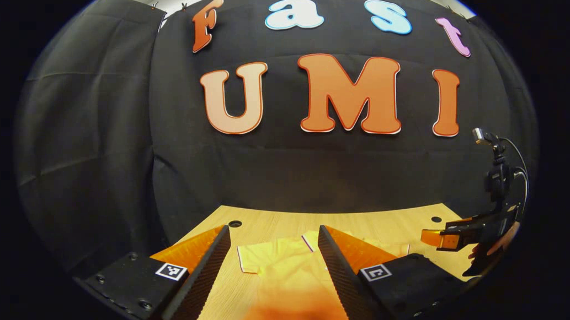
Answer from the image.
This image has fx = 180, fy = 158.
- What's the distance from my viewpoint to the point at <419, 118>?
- 524 millimetres
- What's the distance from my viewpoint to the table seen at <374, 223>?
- 588 millimetres
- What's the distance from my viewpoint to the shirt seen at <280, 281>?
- 364 millimetres
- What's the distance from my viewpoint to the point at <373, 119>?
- 574 millimetres
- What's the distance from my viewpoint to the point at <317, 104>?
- 603 millimetres
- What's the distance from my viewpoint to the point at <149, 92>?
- 668 millimetres
